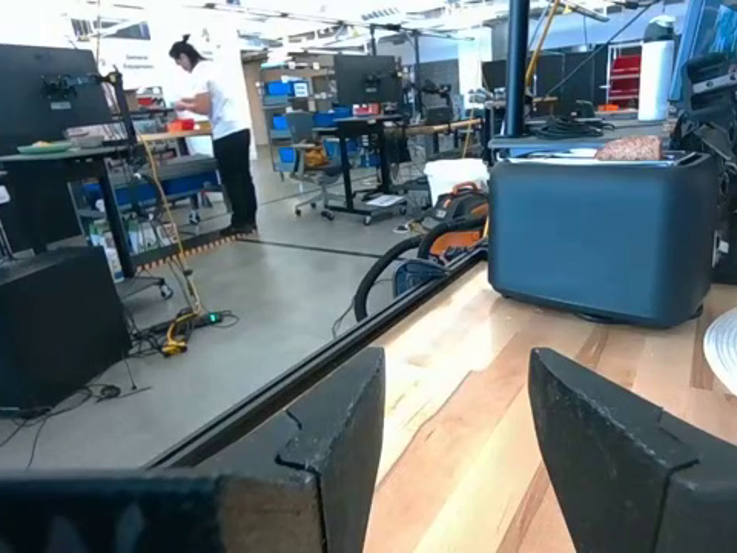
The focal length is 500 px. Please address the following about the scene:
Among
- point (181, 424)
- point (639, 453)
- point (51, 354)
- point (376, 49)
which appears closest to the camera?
point (639, 453)

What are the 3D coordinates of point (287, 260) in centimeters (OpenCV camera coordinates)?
(-65.6, -13.3, 419.7)

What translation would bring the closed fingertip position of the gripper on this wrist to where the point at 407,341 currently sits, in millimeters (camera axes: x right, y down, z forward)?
(25, 53, 451)

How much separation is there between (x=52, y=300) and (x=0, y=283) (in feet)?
0.79

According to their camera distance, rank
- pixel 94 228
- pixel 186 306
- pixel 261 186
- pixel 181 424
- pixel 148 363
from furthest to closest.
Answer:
pixel 261 186, pixel 94 228, pixel 186 306, pixel 148 363, pixel 181 424

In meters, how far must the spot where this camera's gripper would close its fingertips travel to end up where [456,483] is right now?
0.27

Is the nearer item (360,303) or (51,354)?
(51,354)

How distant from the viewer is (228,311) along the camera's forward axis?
3.27 metres

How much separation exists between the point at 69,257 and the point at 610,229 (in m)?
2.57

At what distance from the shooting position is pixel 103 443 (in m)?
2.02

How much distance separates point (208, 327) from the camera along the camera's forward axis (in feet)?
9.96

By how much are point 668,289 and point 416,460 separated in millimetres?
318

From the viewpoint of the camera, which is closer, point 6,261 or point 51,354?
point 51,354

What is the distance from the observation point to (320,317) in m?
3.00

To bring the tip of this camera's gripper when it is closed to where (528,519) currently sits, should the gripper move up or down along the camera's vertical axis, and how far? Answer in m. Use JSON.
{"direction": "down", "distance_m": 0.134}

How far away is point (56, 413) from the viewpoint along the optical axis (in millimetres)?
2284

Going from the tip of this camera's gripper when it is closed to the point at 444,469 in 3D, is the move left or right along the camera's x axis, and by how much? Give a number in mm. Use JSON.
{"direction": "right", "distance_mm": 36}

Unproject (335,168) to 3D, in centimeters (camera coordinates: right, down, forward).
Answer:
(-36.9, -125.4, 583.7)

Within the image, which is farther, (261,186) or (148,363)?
(261,186)

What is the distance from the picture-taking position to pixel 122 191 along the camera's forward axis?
159.31 inches

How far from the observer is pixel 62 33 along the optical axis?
4560mm

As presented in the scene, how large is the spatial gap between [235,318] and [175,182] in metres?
2.55

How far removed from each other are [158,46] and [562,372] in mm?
6233

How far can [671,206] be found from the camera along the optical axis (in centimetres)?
45.4

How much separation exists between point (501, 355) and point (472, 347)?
0.04 m

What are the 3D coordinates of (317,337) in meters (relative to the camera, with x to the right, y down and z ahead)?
(-0.272, 0.330, 2.737)

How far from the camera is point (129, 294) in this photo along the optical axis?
11.604 feet
